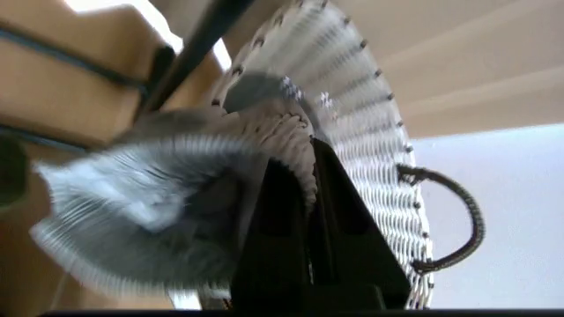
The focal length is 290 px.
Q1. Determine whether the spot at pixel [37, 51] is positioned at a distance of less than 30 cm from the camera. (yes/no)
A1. no

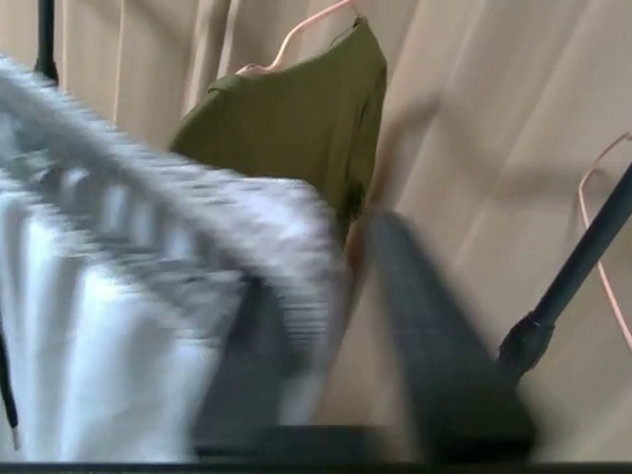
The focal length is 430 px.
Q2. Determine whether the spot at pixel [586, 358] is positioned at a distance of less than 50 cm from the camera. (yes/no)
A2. no

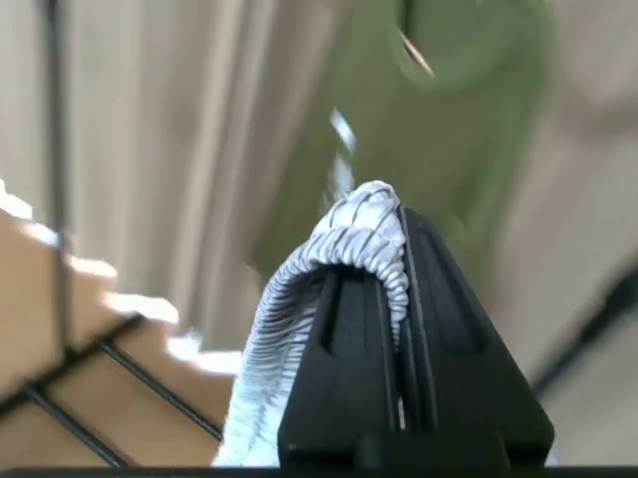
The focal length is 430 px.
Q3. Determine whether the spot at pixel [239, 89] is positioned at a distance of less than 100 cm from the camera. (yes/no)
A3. yes

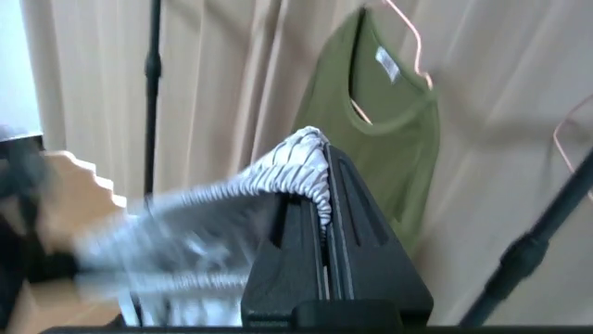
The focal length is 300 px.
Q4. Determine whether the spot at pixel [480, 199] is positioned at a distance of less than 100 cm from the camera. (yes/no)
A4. yes

